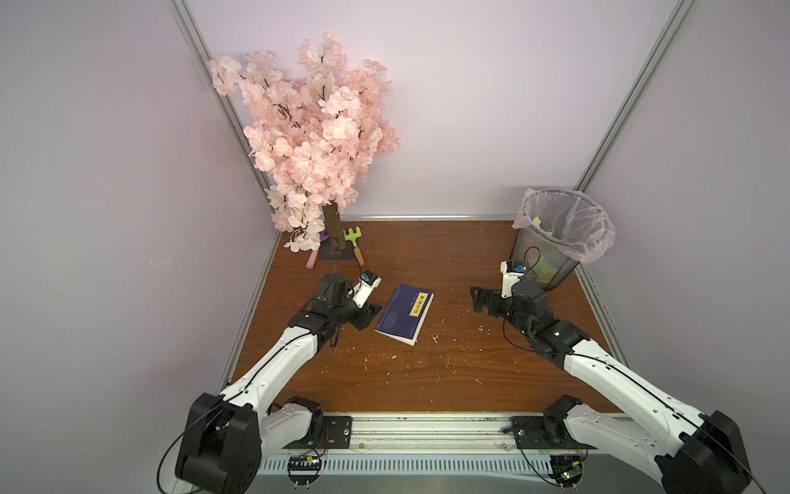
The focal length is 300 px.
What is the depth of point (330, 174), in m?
0.685
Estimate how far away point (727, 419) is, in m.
0.407
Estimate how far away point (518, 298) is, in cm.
60.6
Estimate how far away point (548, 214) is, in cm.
98.3
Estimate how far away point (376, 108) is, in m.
0.822
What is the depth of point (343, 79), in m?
0.807
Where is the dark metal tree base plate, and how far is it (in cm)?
(330, 250), 113.1 cm
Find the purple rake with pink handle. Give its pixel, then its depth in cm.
(311, 262), 107.5 cm
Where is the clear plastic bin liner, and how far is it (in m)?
(577, 225), 0.936 m
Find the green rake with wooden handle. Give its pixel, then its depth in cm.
(352, 235), 116.0 cm
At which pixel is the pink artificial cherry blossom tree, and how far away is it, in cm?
(321, 129), 63.1 cm
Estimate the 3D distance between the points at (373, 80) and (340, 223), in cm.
46.6
